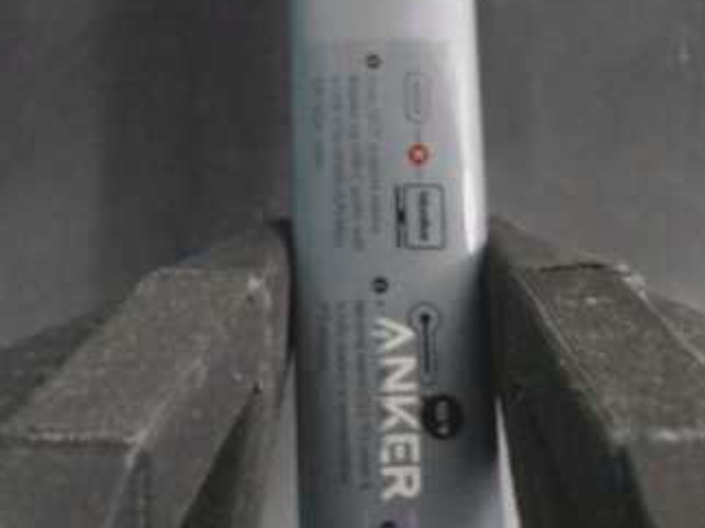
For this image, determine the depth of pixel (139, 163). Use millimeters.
212 mm
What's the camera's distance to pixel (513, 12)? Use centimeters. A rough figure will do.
21 cm
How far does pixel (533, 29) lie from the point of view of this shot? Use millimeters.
215 mm
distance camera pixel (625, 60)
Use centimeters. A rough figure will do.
22 cm
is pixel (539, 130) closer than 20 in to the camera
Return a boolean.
true
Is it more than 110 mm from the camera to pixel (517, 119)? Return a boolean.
true
